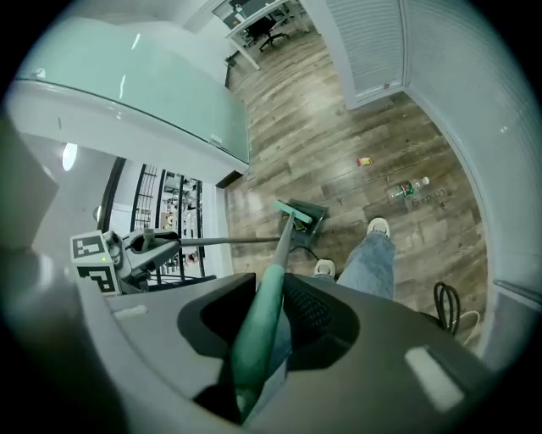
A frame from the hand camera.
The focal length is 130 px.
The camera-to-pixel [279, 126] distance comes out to 95.4 cm.
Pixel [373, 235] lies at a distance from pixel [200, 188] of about 146.6 cm.
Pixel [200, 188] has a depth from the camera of 123.6 cm.
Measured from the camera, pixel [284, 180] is 85.6 cm away.
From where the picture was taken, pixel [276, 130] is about 96.6 cm away.
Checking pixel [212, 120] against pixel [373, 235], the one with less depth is pixel [373, 235].
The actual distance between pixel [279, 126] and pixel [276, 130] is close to 3.6 cm.
